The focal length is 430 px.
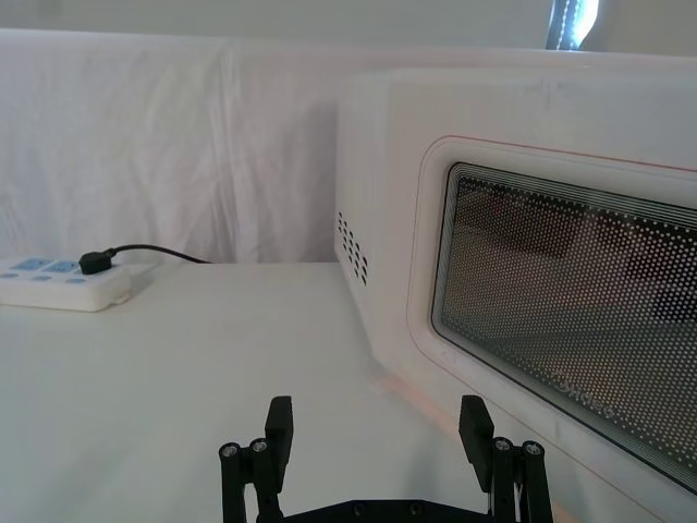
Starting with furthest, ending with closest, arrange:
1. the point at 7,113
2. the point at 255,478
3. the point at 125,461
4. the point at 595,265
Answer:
the point at 7,113 → the point at 125,461 → the point at 595,265 → the point at 255,478

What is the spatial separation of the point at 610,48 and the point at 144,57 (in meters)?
0.879

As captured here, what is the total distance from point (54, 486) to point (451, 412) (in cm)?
26.5

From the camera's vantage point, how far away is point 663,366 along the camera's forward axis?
0.200 m

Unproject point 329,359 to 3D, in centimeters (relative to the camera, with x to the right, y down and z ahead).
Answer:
(-2.2, 9.3, 41.2)

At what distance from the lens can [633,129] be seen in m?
0.184

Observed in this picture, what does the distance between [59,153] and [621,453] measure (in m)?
0.728

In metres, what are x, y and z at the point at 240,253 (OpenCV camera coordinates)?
(-0.180, -0.013, 0.693)

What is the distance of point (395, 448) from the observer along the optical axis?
1.014ft

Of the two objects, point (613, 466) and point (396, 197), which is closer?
point (613, 466)

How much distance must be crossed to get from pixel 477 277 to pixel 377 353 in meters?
0.135

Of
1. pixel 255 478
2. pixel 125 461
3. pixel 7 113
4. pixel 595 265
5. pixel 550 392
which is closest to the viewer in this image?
pixel 255 478

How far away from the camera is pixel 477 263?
27.6cm

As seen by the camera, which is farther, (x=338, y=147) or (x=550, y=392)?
(x=338, y=147)

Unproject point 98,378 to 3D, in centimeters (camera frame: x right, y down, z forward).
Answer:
(-22.1, 10.2, 37.3)

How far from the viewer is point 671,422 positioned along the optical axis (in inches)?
7.92

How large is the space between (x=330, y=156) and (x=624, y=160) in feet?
1.647

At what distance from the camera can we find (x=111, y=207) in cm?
64.6

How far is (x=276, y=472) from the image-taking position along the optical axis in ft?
0.482

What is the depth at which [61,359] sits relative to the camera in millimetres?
398

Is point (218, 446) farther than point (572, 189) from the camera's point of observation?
Yes

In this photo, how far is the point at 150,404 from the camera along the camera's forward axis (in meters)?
0.343

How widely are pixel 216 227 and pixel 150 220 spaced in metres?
0.098
